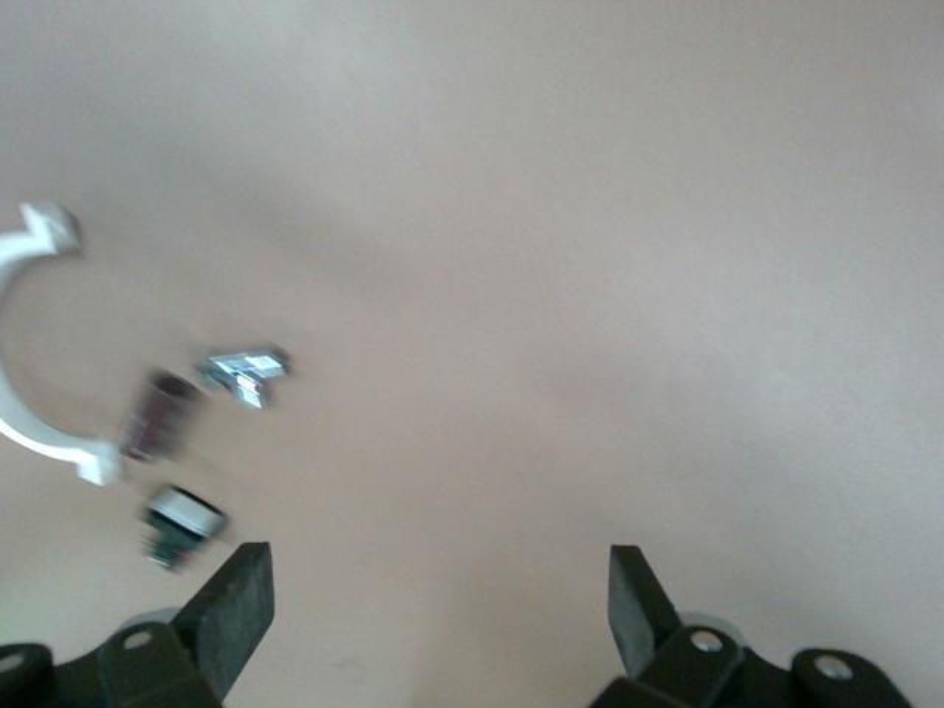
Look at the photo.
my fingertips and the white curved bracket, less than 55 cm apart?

Yes.

